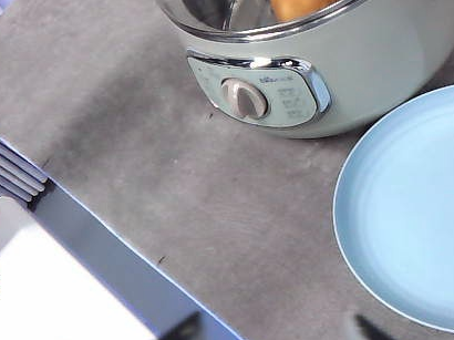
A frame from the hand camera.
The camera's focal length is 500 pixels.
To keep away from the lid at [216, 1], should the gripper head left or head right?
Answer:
Right.
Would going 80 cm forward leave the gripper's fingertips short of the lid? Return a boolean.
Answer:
False
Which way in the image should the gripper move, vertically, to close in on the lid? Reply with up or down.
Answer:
Up.
